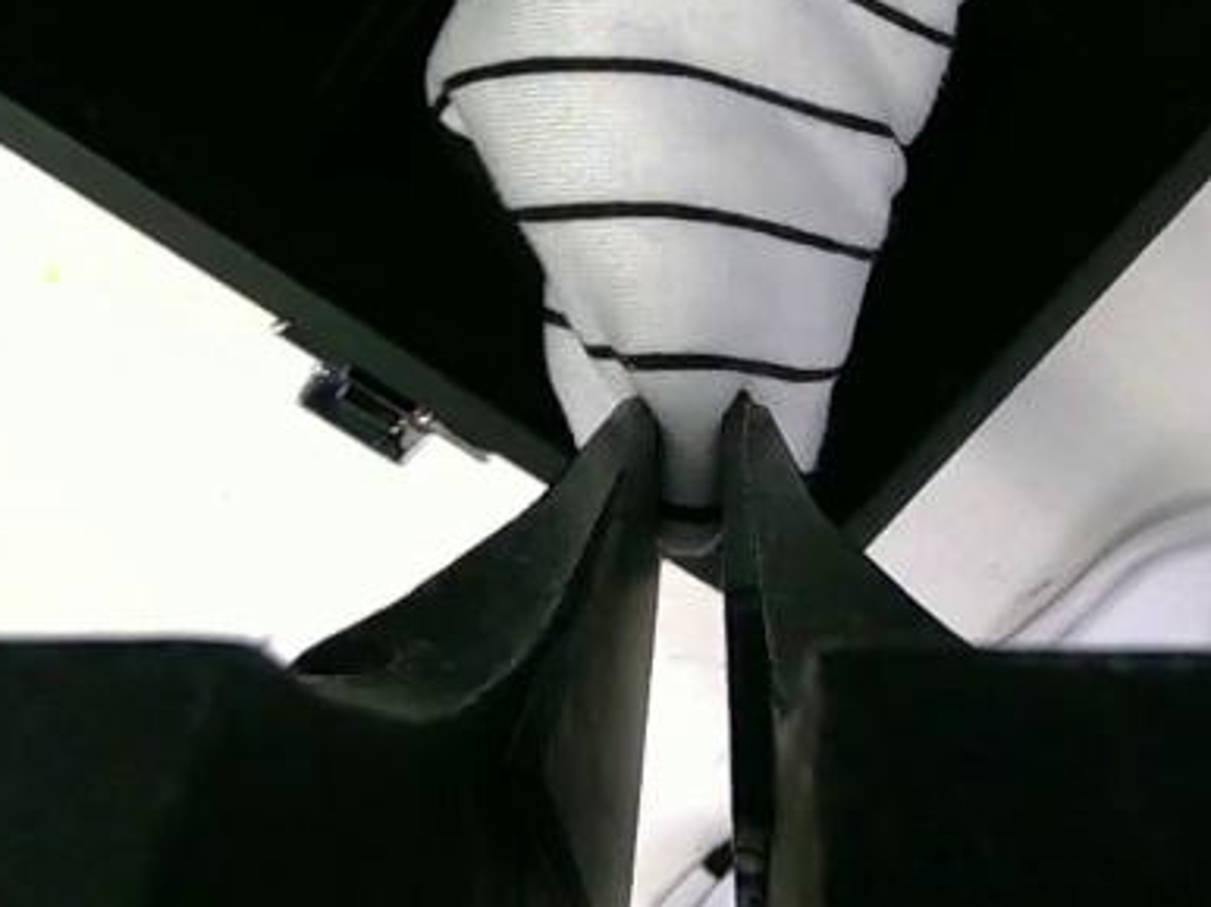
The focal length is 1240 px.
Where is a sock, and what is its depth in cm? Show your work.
Position in the image: (694, 45)
Edge pixels: (438, 47), (893, 199)
Apparent size = √((893 − 438)² + (199 − 47)²) = 480 px
Physical size ≈ 5.6 cm
Depth = focal length × physical size ÷ apparent size = 1240 × 5.6 ÷ 480 = 14.5 cm
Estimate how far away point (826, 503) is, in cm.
16.9
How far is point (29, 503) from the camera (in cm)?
22.6
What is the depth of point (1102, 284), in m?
0.157
